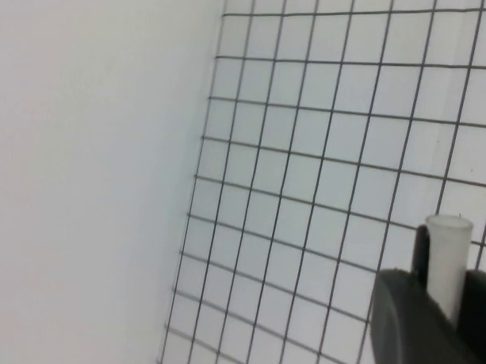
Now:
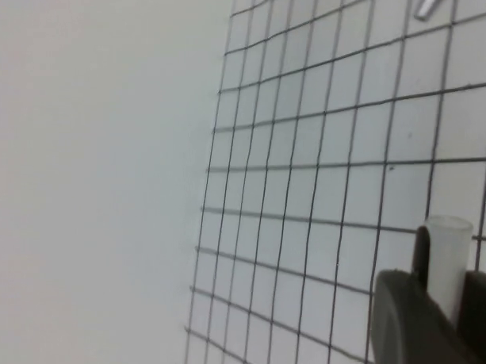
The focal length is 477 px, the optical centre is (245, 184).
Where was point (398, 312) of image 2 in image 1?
on the gripper
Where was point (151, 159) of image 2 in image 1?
[155, 185]
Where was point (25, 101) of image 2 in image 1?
[40, 139]
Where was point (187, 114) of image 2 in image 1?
[188, 131]
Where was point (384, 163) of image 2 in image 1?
hidden
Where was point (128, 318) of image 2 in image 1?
[127, 352]
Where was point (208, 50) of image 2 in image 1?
[209, 58]
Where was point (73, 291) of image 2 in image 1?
[81, 340]
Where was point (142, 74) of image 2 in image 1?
[152, 91]
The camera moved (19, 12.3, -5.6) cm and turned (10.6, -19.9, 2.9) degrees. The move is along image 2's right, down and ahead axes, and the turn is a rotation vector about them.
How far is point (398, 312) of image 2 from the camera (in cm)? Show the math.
Match in image 1: it moves with the camera, so can't triangulate
Depth ≈ 8.9 cm
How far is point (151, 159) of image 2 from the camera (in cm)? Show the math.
Match in image 1: (155, 185)
Lens distortion: small
Corrected for the turn = (155, 185) rotated by (-10.6, 19.9, -2.9) degrees = (325, 275)
Disparity in x = 325 − 151 = 174 px
Pixels from centre = 325 − 245 = 80 px
Depth = (focal length × move right − pixels from centre × move ahead) / disparity = (477 × 19 − 80 × (-5.6)) / 174 = (9063 − (-448)) / 174 = 9511 / 174 = 54.7 cm
